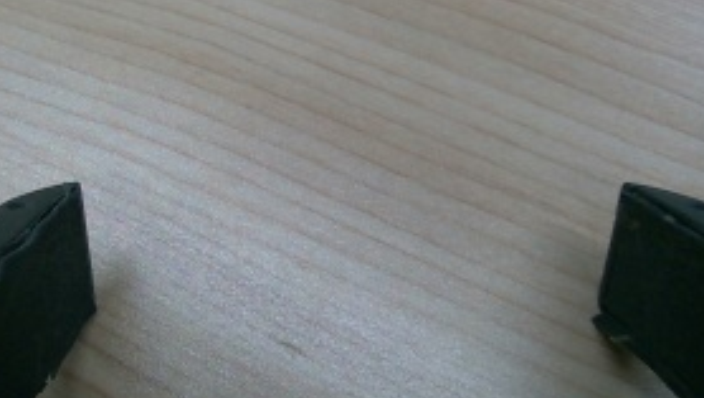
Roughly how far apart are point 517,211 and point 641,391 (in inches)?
1.37

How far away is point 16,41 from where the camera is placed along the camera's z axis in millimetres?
114

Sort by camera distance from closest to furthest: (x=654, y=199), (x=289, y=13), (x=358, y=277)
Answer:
(x=654, y=199) < (x=358, y=277) < (x=289, y=13)

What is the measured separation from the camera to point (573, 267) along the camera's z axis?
10.4 cm

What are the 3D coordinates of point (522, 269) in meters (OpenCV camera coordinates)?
(0.030, 0.012, 0.102)

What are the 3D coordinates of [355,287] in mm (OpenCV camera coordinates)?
(0, 15, 98)

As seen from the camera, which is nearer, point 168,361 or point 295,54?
point 168,361

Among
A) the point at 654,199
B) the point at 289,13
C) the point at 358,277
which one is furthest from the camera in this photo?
the point at 289,13

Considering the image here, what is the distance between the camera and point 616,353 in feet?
0.321

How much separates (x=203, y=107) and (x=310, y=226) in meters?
0.034

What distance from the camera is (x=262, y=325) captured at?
0.094 meters

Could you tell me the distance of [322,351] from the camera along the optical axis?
0.306 feet

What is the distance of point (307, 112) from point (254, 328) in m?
0.045

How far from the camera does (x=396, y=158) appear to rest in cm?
11.0

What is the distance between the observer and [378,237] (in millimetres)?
103

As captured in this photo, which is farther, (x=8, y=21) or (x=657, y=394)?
(x=8, y=21)

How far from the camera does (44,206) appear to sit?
2.66 inches

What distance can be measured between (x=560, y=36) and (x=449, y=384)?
81 mm

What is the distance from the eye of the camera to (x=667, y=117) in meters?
0.119

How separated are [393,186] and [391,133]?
0.012 meters

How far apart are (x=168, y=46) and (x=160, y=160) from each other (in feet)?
0.094

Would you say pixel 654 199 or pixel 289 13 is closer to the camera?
pixel 654 199

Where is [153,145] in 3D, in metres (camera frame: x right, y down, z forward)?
(-0.040, -0.011, 0.106)
